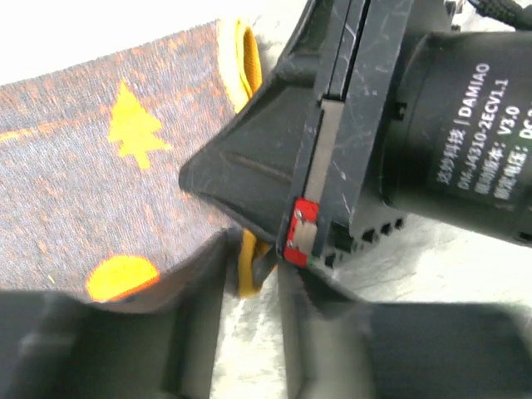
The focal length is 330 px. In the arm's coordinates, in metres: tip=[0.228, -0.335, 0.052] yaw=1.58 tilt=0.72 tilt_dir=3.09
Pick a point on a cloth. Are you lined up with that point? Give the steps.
Cloth: at (98, 133)
Spot straight below the gripper: (251, 221)
Offset right in the picture: about -0.085 m
Offset up in the picture: about 0.049 m
Picture right, in the arm's axes = (cos(yaw), sin(yaw)) = (cos(1.58), sin(1.58)) = (-0.009, 1.000)
Picture up, in the arm's axes = (-sin(yaw), cos(yaw)) = (-1.000, -0.009)
Move = offset right * picture right + offset up * picture up = -0.085 * (-0.009, 1.000) + 0.049 * (-1.000, -0.009) = (-0.048, -0.085) m
Target = tip + move = (0.228, -0.335) + (-0.048, -0.085) = (0.180, -0.420) m
Length of the move = sqrt((-0.048)^2 + (-0.085)^2) = 0.098 m
Lined up (within 0.02 m)? 0.098 >= 0.02, so no
